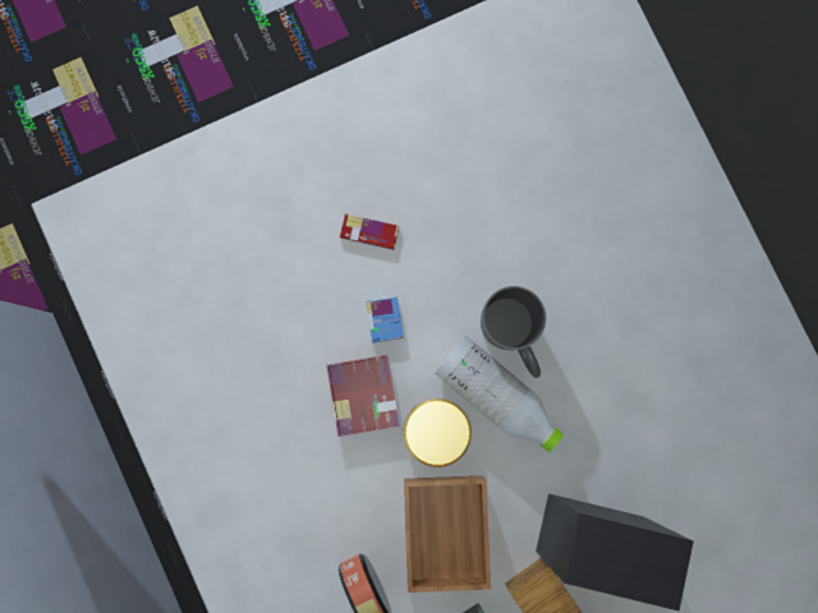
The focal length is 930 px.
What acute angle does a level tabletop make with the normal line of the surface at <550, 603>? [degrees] 90°.
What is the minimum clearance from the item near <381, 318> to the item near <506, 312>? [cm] 9.8 centimeters.
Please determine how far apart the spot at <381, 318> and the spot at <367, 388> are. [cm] 9.2 centimeters.
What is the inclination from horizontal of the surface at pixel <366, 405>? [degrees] 0°.
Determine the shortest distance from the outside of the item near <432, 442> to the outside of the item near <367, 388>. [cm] 0.5 centimeters.
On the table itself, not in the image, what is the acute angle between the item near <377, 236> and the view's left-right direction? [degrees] 13°.
